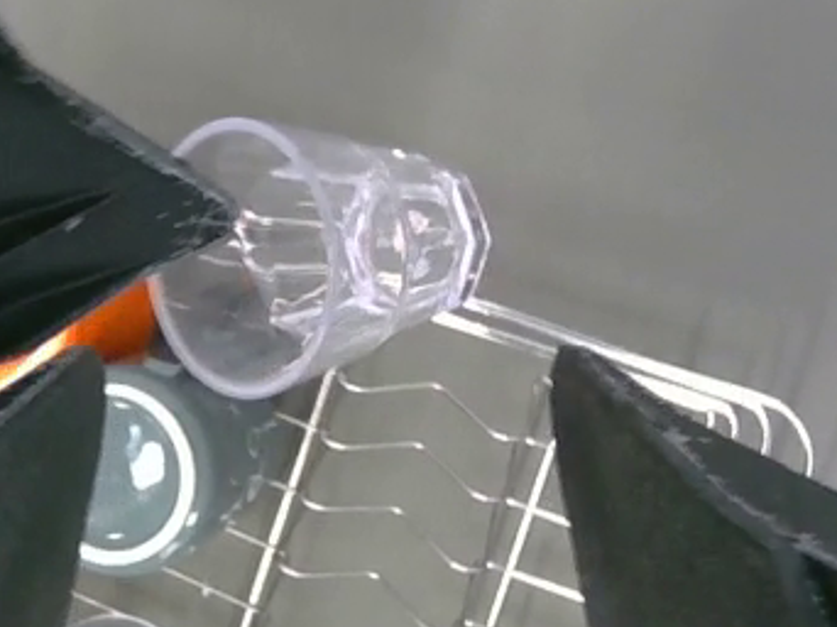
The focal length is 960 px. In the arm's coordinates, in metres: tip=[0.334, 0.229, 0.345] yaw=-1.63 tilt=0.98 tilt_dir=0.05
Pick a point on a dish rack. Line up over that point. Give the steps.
Dish rack: at (380, 625)
Spot straight below the gripper: (446, 344)
Error right in the image ~ -0.034 m
Error up in the image ~ -0.138 m
Image right, in the arm's axes = (cos(yaw), sin(yaw)) = (cos(-1.63), sin(-1.63)) = (-0.059, -0.998)
Image up, in the arm's axes = (-sin(yaw), cos(yaw)) = (0.998, -0.059)
Move = error right * image right + error up * image up = -0.034 * (-0.059, -0.998) + (-0.138) * (0.998, -0.059) = (-0.136, 0.042) m
New position = tip + move = (0.334, 0.229) + (-0.136, 0.042) = (0.198, 0.271) m
Length of the move = sqrt((-0.136)**2 + 0.042**2) = 0.142 m
Lined up to begin with (within 0.02 m)? 0.142 >= 0.02, so no
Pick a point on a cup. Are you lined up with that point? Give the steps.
Cup: at (358, 241)
Spot straight below the gripper: (446, 344)
Error right in the image ~ -0.006 m
Error up in the image ~ 0.027 m
Image right, in the arm's axes = (cos(yaw), sin(yaw)) = (cos(-1.63), sin(-1.63)) = (-0.059, -0.998)
Image up, in the arm's axes = (-sin(yaw), cos(yaw)) = (0.998, -0.059)
Move = error right * image right + error up * image up = -0.006 * (-0.059, -0.998) + 0.027 * (0.998, -0.059) = (0.027, 0.004) m
New position = tip + move = (0.334, 0.229) + (0.027, 0.004) = (0.361, 0.233) m
Length of the move = sqrt(0.027**2 + 0.004**2) = 0.027 m
Lined up (within 0.02 m)? 0.027 >= 0.02, so no
